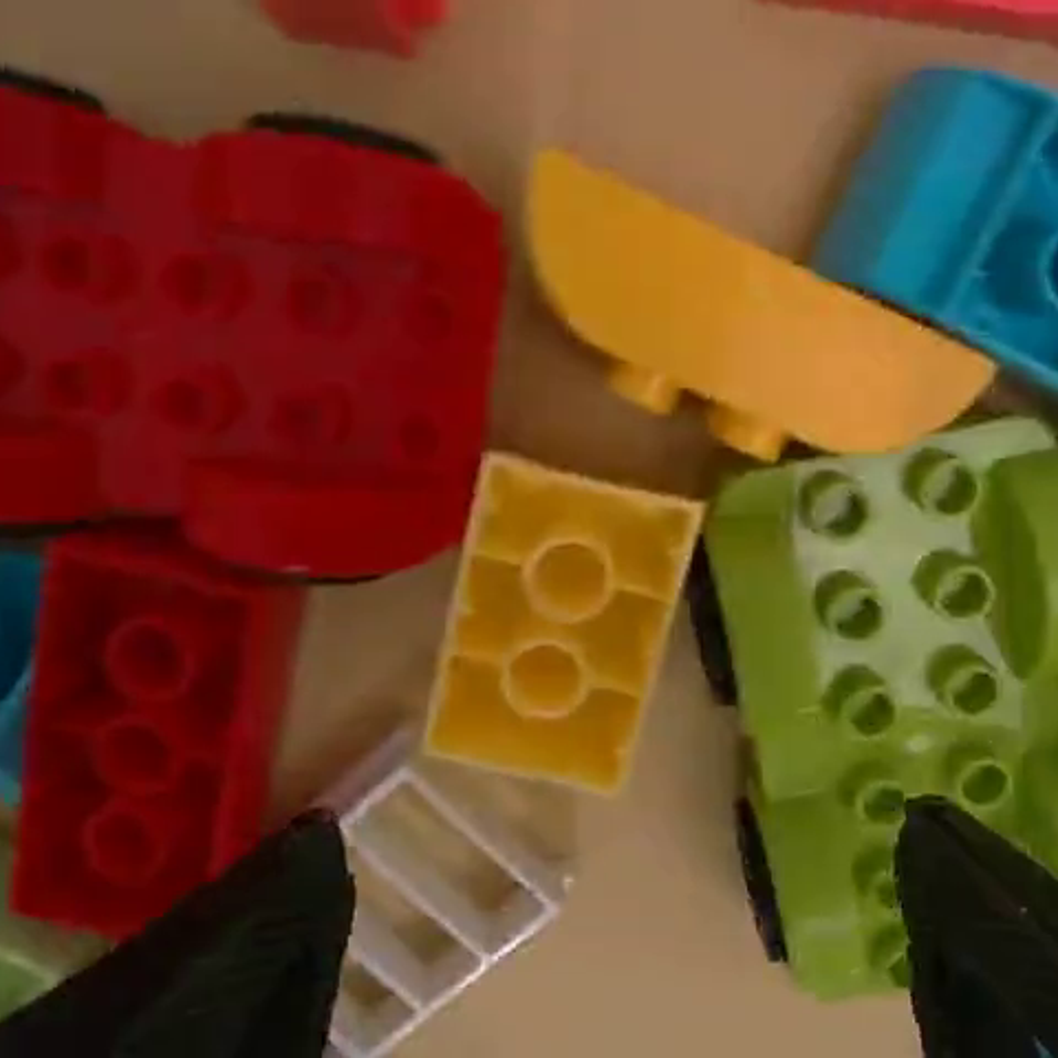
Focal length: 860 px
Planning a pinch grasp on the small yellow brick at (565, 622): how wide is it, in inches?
about 1.3 in

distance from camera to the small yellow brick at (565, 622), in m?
about 0.127 m

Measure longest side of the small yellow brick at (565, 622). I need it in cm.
about 4.7 cm

